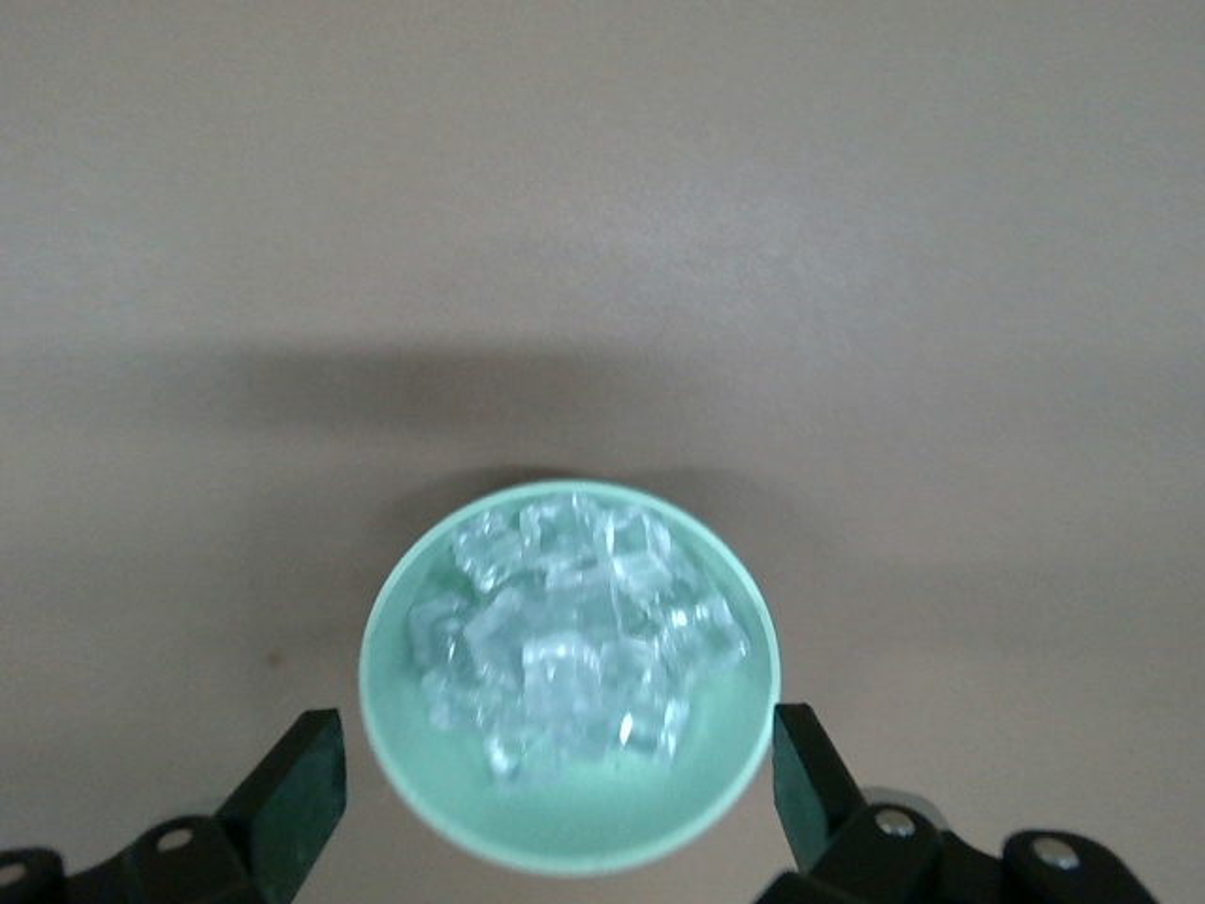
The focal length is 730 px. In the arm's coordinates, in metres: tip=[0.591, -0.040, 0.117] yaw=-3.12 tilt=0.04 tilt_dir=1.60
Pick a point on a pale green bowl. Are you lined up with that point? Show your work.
Pale green bowl: at (616, 814)
Going straight down, the gripper lands at: (571, 595)
Gap right in the image ≈ 0.014 m
Gap up in the image ≈ -0.078 m
Image right, in the arm's axes = (cos(yaw), sin(yaw)) = (cos(-3.12), sin(-3.12)) = (-1.000, -0.022)
Image up, in the arm's axes = (-sin(yaw), cos(yaw)) = (0.022, -1.000)
Move = gap right × image right + gap up × image up = 0.014 × (-1.000, -0.022) + (-0.078) × (0.022, -1.000) = (-0.016, 0.078) m
New position = tip + move = (0.591, -0.040) + (-0.016, 0.078) = (0.575, 0.038) m
Length of the move = √((-0.016)² + 0.078²) = 0.080 m
Lined up (within 0.02 m)? 0.080 ≥ 0.02, so no
